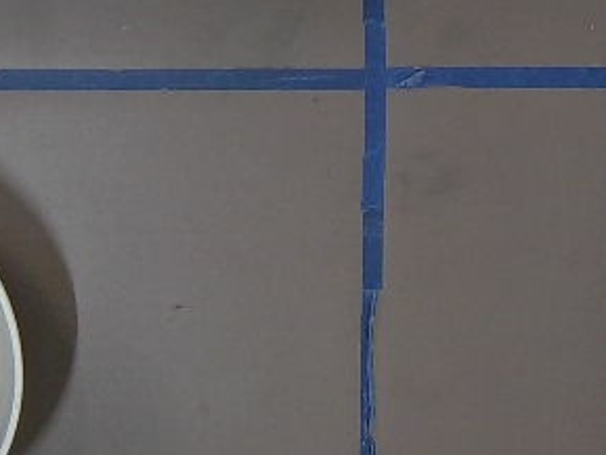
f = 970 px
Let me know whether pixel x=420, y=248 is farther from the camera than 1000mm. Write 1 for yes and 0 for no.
0
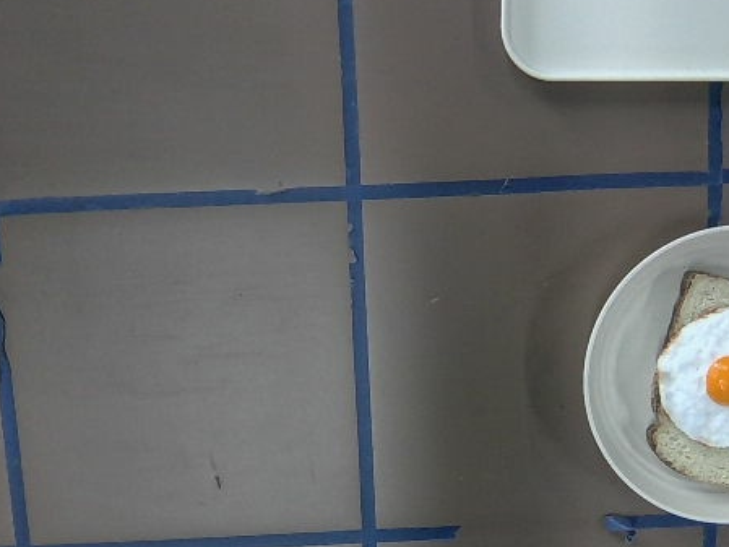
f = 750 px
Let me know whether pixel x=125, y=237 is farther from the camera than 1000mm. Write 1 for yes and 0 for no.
0
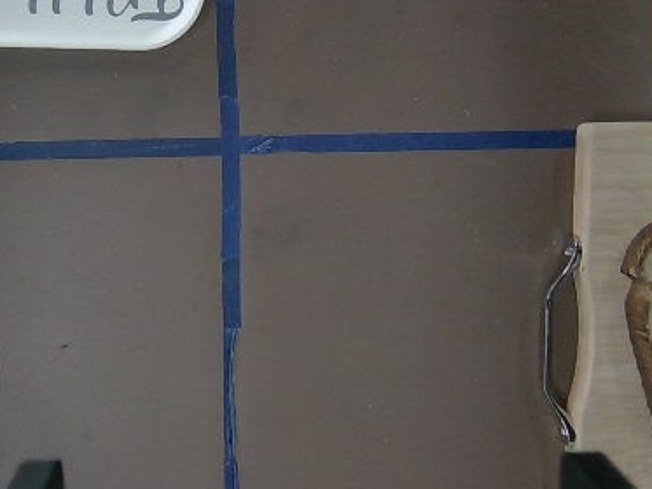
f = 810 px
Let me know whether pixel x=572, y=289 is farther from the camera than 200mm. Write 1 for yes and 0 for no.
1
